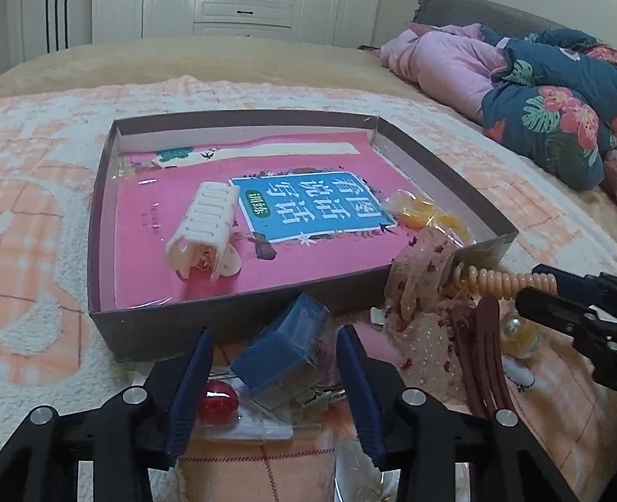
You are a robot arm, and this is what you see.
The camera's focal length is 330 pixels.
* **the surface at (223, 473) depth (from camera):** 4.1 in
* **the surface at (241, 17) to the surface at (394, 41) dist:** 61.1 in
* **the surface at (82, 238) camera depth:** 7.1 in
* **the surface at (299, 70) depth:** 29.1 in
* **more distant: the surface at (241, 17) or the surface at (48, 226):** the surface at (241, 17)
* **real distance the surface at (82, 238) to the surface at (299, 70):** 28.7 in
